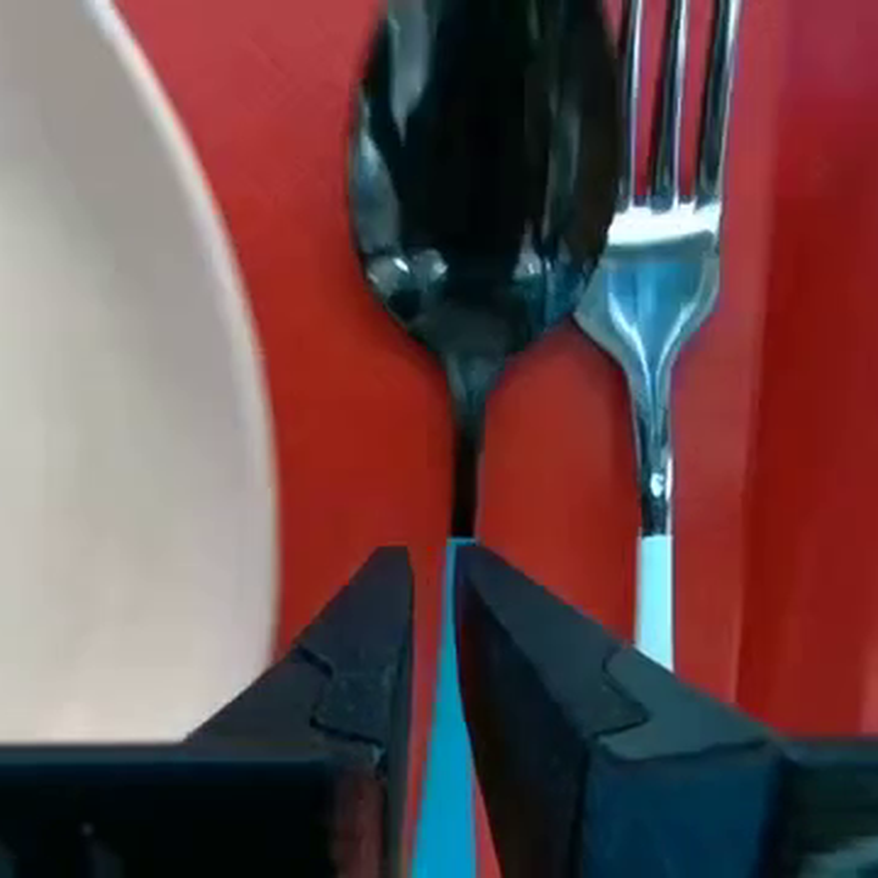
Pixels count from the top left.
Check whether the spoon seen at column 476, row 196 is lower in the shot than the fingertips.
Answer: No.
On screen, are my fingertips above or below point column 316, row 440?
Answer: The fingertips appear below point column 316, row 440 in the image.
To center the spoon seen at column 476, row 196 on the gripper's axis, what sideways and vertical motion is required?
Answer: Go 0.8 centimeters right and 4.8 centimeters up.
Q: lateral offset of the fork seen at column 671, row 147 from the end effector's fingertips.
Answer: Approximately 3.9 centimeters right.
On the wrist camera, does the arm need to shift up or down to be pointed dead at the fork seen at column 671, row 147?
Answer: Up in the wrist-cam view.
